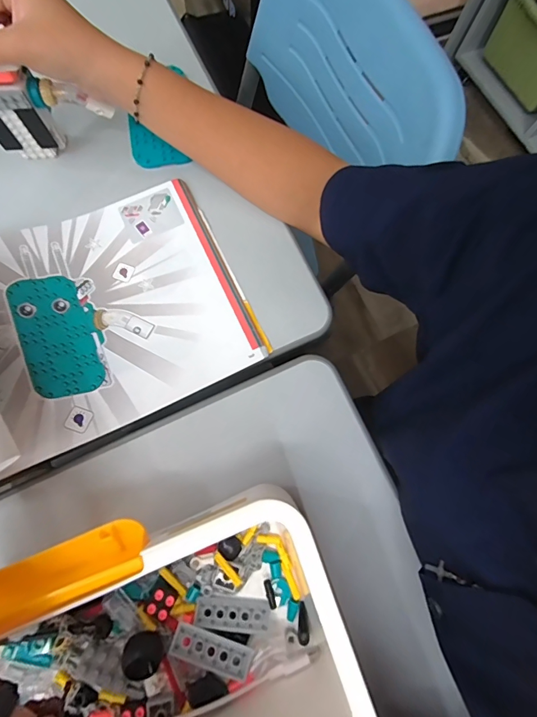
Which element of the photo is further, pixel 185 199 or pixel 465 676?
pixel 185 199

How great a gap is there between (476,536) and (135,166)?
0.391 m

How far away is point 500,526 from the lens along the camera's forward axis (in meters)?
0.208

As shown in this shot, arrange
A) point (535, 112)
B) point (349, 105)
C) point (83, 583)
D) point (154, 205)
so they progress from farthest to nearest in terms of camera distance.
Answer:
point (535, 112)
point (349, 105)
point (154, 205)
point (83, 583)

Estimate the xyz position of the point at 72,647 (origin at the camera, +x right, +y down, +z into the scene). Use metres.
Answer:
(-0.120, 0.171, 0.274)

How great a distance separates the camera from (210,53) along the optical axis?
1024 mm

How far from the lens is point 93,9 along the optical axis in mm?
451

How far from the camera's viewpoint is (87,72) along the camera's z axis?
0.257 metres

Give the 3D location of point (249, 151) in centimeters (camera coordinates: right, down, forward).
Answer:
(-1.6, -17.7, 30.2)

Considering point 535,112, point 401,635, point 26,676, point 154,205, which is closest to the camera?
point 26,676

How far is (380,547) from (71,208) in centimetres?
38.2

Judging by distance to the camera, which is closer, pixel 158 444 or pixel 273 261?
pixel 158 444

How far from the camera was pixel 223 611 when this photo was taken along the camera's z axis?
28.0 centimetres

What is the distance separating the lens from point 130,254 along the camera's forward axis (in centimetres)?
33.6

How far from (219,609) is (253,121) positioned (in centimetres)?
35.9

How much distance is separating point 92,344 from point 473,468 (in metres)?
0.279

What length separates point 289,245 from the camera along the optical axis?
0.347 m

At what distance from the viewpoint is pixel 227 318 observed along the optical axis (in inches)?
12.92

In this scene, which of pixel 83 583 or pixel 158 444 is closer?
pixel 83 583

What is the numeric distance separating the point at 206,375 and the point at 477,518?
0.657 ft

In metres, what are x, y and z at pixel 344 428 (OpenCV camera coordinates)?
(0.060, 0.050, 0.318)

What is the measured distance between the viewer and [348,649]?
0.218 meters

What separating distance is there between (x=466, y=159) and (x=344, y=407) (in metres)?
1.193
